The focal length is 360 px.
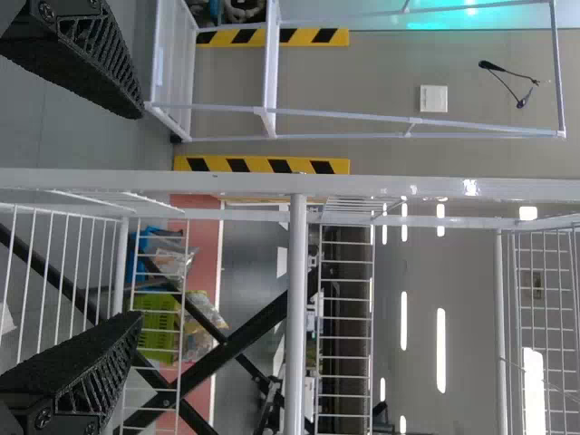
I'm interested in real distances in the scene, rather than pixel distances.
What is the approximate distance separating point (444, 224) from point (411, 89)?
4.093 feet

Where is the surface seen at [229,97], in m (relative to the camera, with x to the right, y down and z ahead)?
(-0.276, -0.541, 1.646)

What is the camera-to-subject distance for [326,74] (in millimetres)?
1616

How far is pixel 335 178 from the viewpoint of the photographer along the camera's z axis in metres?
0.258

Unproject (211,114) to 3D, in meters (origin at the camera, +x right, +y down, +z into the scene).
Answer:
(-0.359, -0.460, 1.645)

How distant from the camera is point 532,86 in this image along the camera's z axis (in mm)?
1518

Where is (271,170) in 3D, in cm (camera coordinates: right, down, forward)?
(-8.0, -19.2, 158.7)

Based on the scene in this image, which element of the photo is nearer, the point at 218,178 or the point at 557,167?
the point at 218,178

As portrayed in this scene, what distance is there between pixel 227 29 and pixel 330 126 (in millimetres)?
697

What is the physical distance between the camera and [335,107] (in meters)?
1.585

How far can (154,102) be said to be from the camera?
4.436ft

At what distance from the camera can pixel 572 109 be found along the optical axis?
1.490m

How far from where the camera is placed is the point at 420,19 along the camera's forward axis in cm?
162.7

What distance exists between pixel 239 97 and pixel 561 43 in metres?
1.428

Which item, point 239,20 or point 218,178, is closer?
point 218,178

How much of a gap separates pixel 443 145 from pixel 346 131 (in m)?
0.417

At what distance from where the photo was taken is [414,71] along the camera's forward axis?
62.16 inches

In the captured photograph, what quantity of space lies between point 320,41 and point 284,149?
21.42 inches

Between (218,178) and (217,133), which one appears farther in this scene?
(217,133)

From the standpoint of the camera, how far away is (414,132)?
1498 mm

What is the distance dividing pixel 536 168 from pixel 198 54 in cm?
158.6
